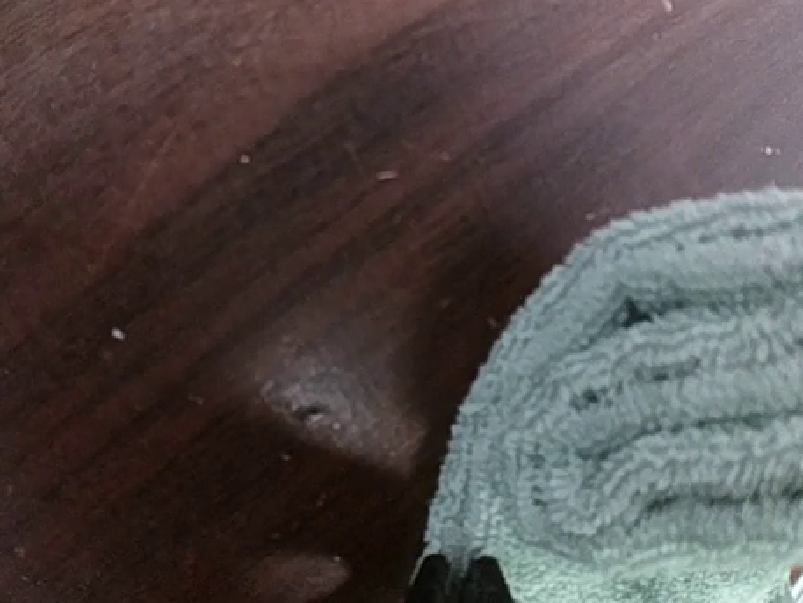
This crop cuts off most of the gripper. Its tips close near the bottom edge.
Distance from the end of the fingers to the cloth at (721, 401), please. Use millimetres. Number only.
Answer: 55
